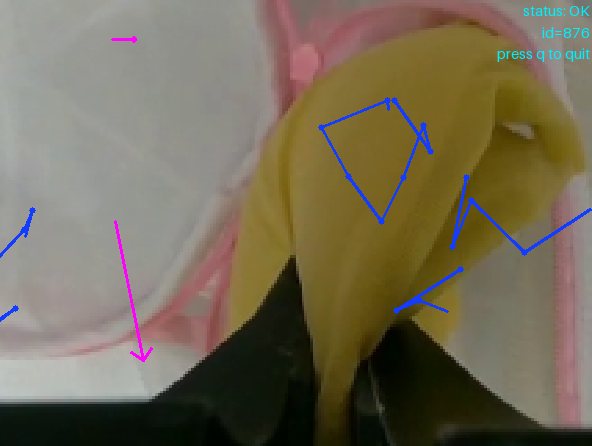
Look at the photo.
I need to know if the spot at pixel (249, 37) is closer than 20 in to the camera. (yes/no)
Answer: yes
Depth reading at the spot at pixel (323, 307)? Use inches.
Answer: 3.9 in
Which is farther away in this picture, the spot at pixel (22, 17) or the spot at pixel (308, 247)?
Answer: the spot at pixel (22, 17)
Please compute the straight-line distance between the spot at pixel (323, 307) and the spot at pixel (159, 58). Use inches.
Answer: 5.3 in
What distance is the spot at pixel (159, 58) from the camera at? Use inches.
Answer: 8.4 in
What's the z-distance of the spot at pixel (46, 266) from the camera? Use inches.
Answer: 9.2 in
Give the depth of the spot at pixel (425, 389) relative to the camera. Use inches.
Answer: 3.2 in
